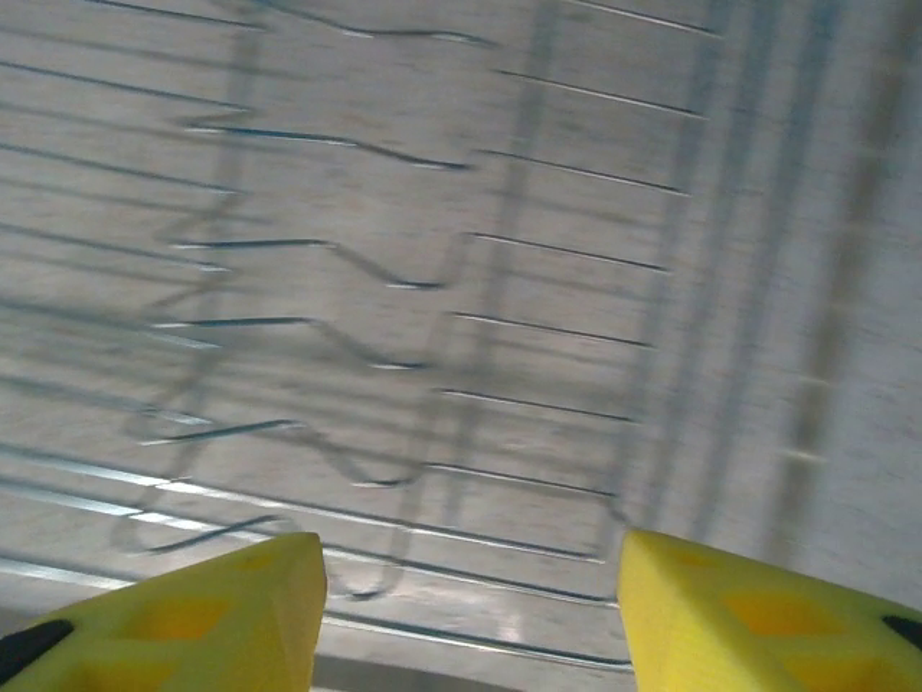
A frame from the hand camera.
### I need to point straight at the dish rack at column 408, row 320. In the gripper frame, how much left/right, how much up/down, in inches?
Go 1 inch left and 1 inch down.

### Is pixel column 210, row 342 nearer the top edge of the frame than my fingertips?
Yes.

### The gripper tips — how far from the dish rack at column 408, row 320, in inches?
Distance is 6 inches.

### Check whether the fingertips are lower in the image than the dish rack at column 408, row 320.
Yes.

